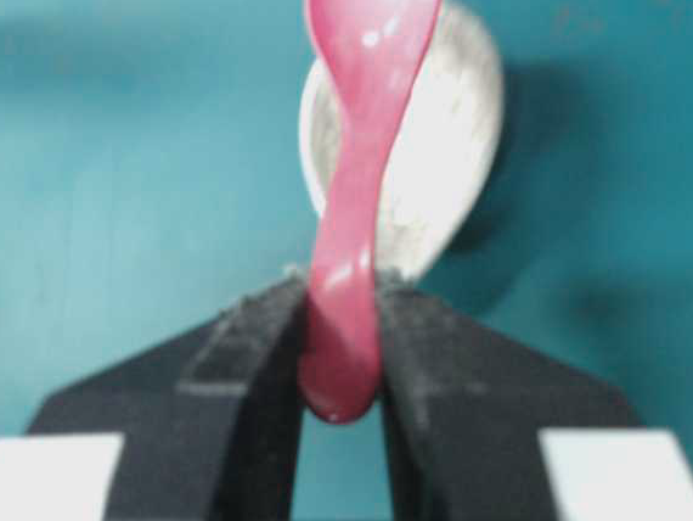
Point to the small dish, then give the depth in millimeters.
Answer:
(452, 139), 251 millimeters

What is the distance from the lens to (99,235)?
0.293 metres

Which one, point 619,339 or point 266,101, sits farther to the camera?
point 266,101

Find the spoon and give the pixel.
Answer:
(360, 201)

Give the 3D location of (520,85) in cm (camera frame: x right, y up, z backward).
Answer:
(5.8, 5.8, -26.1)

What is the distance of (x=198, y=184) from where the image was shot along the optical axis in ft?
0.944

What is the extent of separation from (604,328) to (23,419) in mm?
196

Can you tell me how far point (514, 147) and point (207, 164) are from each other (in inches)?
4.38

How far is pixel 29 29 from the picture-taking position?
1.134 feet

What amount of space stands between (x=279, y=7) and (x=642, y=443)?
26.2 cm

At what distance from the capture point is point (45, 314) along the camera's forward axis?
11.33 inches

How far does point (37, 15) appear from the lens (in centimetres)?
34.7

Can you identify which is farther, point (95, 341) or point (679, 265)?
point (95, 341)

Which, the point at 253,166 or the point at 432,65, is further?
the point at 253,166

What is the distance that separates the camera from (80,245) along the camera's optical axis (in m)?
0.294

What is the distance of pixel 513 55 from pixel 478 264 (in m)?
0.075

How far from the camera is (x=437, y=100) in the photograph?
25.7cm

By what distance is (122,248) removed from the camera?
0.288 metres

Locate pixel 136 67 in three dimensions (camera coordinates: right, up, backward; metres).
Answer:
(-0.084, 0.077, -0.318)
